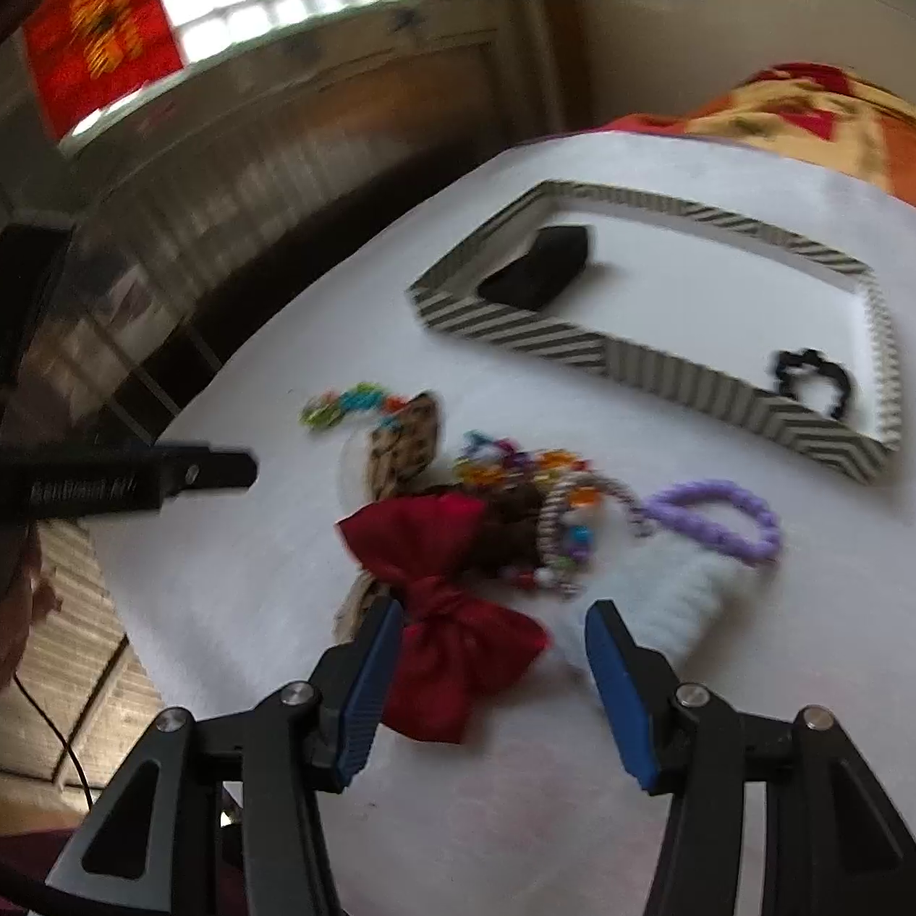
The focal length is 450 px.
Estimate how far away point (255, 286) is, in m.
0.44
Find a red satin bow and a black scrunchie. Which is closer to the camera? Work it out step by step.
Red satin bow: pixel (467, 648), depth ≈ 17.4 cm
Black scrunchie: pixel (808, 360), depth ≈ 22.7 cm
Compare the depths: 17.4 < 22.7
Closer to the camera: red satin bow
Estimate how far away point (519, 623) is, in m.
0.17
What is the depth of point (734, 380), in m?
0.20
